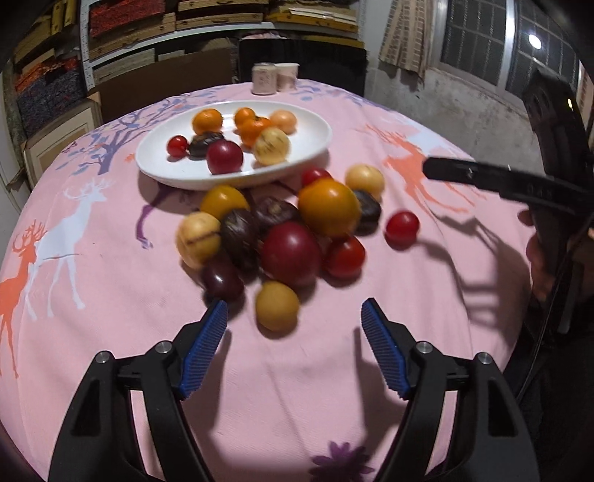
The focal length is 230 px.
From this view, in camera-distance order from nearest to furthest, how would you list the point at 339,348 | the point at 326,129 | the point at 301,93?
the point at 339,348 → the point at 326,129 → the point at 301,93

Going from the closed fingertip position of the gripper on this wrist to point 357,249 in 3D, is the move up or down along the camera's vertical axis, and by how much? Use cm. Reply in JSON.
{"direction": "up", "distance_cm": 3.1}

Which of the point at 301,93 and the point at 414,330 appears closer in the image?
the point at 414,330

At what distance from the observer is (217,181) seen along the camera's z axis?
0.182 meters

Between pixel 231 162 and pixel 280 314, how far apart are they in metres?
0.151

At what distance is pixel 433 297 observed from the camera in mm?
146

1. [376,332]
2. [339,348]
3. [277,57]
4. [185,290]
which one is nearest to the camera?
[376,332]

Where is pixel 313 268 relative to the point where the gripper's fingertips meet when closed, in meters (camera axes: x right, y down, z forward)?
(0.012, -0.020, 0.006)

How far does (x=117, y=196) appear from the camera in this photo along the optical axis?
214 mm

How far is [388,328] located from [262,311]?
6.9 centimetres

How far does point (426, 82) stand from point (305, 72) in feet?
2.773

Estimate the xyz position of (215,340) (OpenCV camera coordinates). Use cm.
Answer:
(-3.7, 4.5, 9.7)

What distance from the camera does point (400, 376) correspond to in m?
0.063

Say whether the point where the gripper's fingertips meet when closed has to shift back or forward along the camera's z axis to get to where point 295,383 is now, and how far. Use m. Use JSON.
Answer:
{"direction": "back", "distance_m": 0.020}

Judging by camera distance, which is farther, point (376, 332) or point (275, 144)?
point (275, 144)

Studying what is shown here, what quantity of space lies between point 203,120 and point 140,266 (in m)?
0.218

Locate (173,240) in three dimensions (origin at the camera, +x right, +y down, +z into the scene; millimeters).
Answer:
(-104, -4, 178)

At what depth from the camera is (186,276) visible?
156 mm

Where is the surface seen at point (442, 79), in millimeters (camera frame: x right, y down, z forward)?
(970, -1074, 949)

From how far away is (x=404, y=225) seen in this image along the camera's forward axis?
174 millimetres

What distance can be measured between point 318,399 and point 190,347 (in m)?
0.075

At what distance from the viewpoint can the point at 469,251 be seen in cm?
17.9

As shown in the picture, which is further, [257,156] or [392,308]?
[257,156]

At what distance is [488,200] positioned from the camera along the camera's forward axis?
0.247m

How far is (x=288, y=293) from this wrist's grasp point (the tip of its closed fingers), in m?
0.007

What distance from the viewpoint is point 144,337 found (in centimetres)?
12.0

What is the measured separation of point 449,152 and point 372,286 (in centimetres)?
36.2
